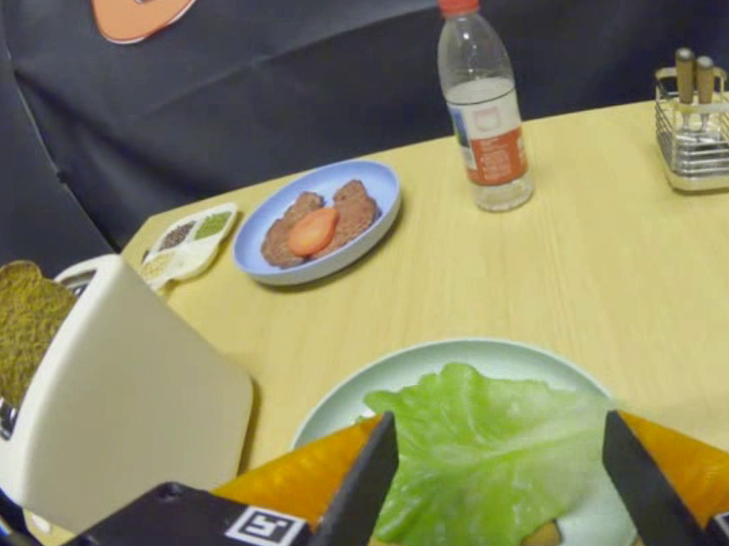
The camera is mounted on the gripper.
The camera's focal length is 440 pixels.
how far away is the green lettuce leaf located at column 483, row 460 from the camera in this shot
about 0.199 m
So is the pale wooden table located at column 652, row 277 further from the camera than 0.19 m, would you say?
yes
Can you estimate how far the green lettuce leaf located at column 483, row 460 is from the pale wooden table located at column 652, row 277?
about 0.207 m
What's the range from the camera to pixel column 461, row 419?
about 0.221 m
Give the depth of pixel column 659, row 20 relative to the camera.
about 0.459 m
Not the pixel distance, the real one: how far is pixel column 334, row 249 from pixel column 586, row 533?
about 0.354 m
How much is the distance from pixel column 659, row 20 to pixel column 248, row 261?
about 0.728 m
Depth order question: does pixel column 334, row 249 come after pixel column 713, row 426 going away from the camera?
yes
